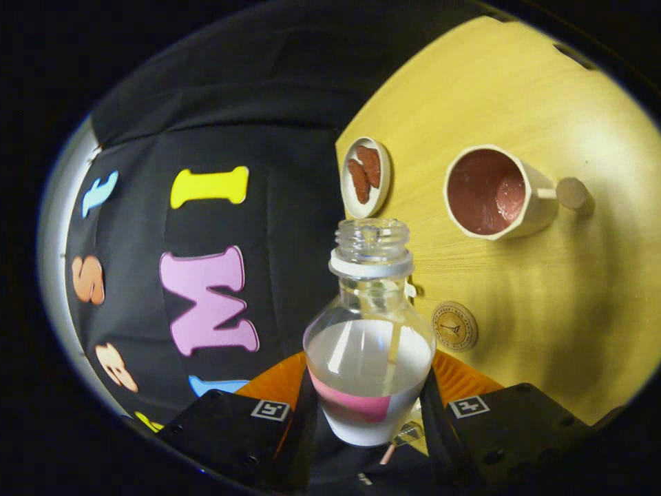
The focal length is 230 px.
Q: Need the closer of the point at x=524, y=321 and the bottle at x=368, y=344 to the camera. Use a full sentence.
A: Comparing the point at x=524, y=321 and the bottle at x=368, y=344, the smaller distance from the camera belongs to the bottle at x=368, y=344.
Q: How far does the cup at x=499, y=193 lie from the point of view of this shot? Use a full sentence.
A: Looking through the camera, the cup at x=499, y=193 is about 0.209 metres away.
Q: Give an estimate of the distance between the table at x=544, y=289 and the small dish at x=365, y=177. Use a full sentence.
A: The segment joining the table at x=544, y=289 and the small dish at x=365, y=177 has a length of 0.457 metres.
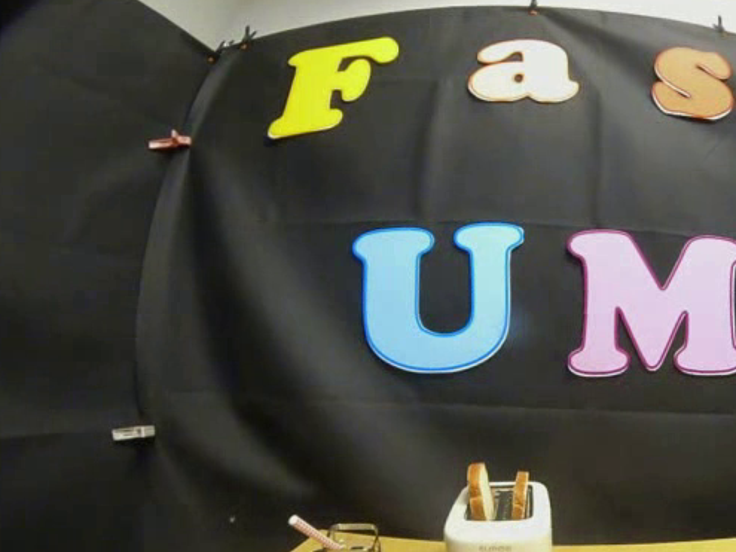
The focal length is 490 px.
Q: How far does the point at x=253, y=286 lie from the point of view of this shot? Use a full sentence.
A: Looking through the camera, the point at x=253, y=286 is about 1.001 metres away.
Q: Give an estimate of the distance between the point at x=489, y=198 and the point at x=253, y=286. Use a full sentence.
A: The segment joining the point at x=489, y=198 and the point at x=253, y=286 has a length of 0.508 metres.
